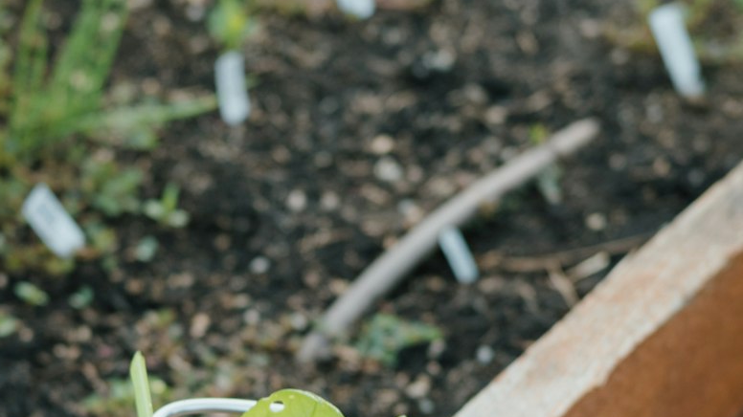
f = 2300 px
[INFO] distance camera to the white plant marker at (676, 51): 1.6 metres.
